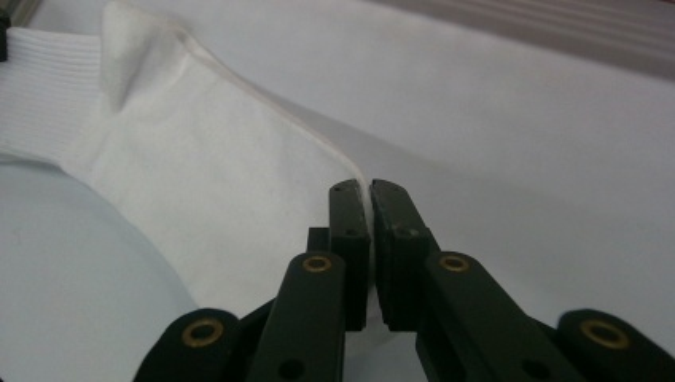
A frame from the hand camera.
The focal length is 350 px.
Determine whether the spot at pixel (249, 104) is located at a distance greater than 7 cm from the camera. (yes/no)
Yes.

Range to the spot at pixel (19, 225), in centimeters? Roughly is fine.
18 cm.

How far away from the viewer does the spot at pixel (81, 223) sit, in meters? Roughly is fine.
0.17 m.

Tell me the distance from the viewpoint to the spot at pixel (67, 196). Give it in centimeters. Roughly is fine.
18 cm.

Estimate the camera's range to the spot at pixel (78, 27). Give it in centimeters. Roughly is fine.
21 cm.

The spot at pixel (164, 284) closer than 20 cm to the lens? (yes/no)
Yes.

